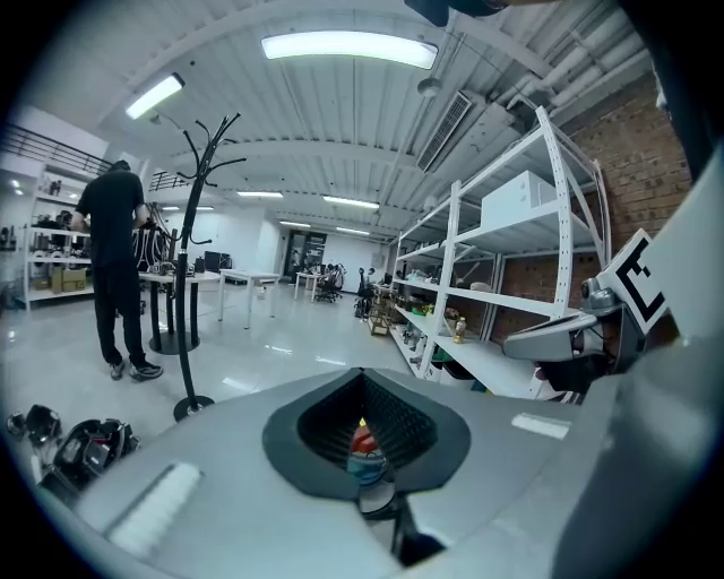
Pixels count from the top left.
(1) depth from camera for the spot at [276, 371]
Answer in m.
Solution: Around 1.381m.
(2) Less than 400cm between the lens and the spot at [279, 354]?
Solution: Yes.
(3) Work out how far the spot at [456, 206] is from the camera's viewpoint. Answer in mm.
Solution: Around 1286mm.
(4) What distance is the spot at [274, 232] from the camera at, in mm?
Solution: Around 4986mm.
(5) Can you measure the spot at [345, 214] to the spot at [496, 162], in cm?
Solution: Around 479.8cm.
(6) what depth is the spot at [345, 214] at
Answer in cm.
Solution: Around 514.5cm.
